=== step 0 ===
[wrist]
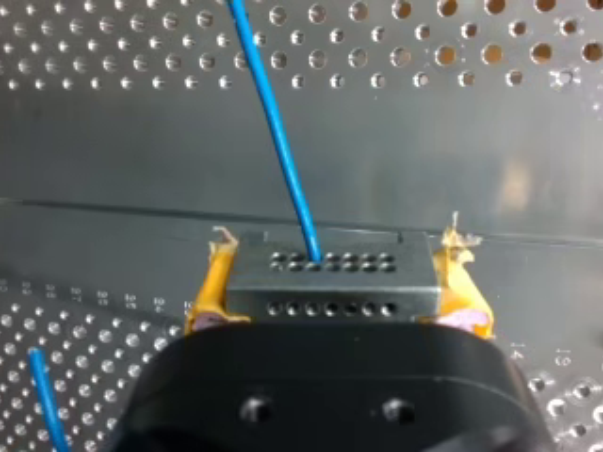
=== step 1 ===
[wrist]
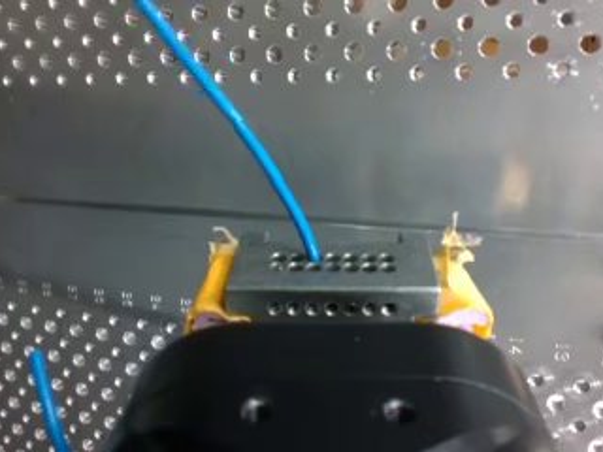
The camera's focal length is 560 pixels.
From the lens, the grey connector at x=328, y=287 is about 11.1 centimeters away.
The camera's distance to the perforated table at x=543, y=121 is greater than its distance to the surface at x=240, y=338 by 15.2 centimeters.
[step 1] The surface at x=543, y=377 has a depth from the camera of 26.0 centimeters.
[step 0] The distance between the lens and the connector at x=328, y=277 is 11.3 centimeters.
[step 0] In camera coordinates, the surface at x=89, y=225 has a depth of 34.3 centimeters.
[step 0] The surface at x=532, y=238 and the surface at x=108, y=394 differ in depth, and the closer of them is the surface at x=532, y=238.
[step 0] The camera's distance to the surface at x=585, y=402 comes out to 25.6 centimeters.
